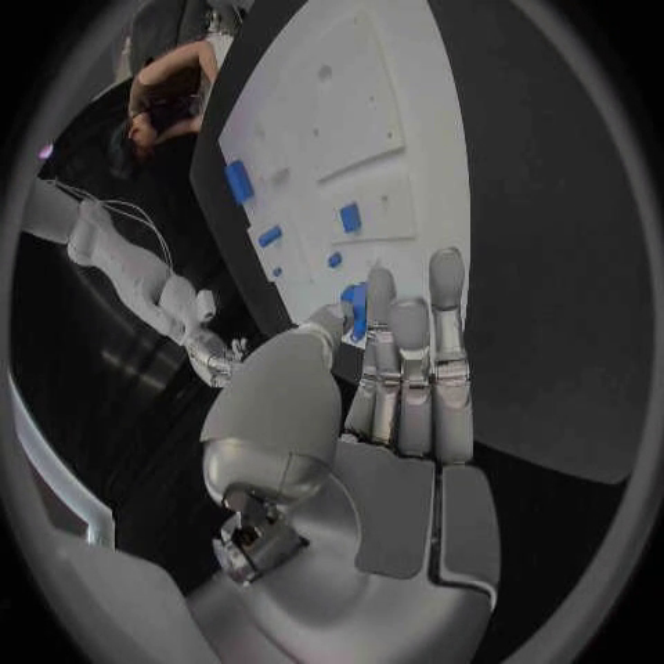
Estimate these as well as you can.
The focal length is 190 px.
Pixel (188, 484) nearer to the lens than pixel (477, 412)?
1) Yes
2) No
2)
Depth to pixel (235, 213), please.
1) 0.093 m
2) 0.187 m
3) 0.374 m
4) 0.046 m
3)
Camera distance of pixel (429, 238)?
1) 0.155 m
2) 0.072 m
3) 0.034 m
1)
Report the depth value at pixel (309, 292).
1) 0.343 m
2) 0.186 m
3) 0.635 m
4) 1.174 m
1)
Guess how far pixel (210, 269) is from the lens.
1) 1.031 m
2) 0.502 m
1)
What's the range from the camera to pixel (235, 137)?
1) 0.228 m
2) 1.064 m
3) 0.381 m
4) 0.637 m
1)
